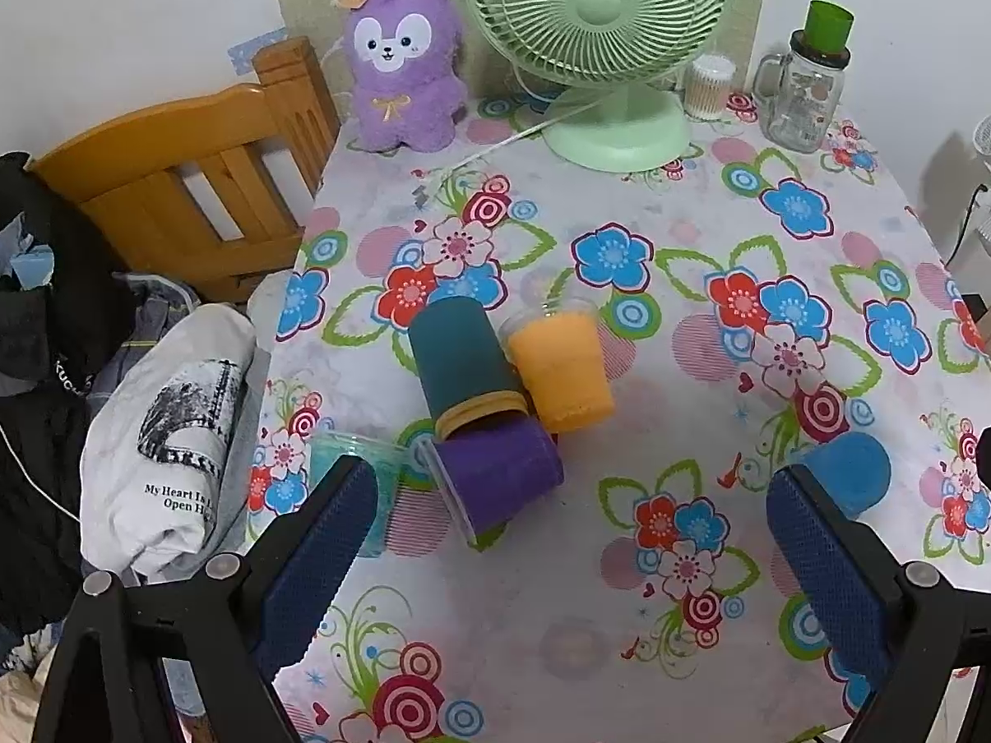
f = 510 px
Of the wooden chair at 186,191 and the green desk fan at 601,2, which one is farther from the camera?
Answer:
wooden chair
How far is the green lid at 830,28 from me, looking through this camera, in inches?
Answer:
16.7
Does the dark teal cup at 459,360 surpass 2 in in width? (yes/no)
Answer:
Yes
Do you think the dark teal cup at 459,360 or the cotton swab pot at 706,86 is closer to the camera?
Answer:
dark teal cup
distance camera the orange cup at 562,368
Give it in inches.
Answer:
13.4
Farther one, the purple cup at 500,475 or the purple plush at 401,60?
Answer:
purple plush
